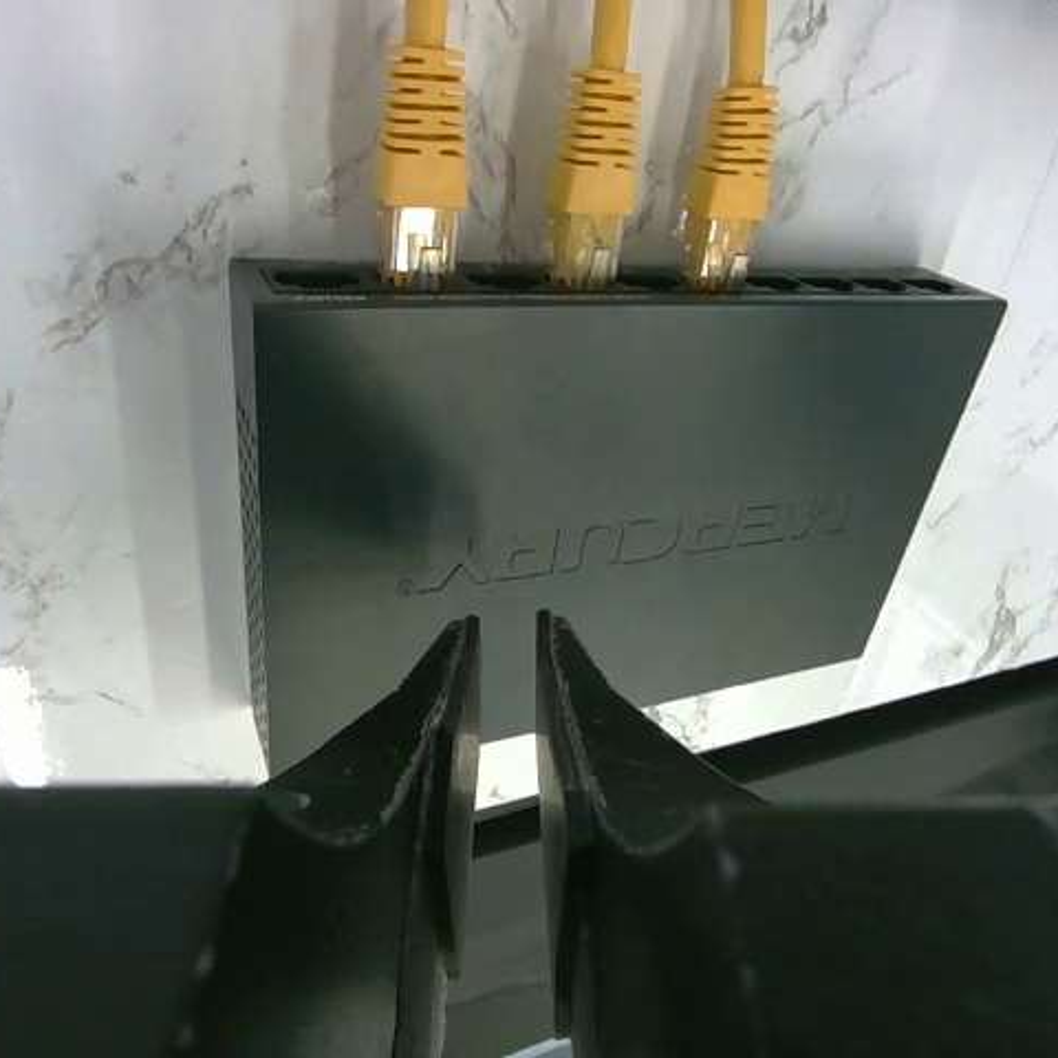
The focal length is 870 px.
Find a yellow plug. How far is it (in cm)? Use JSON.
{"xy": [419, 177], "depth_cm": 13.1}
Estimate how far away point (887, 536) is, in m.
0.21
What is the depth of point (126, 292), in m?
0.14
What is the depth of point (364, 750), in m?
0.09
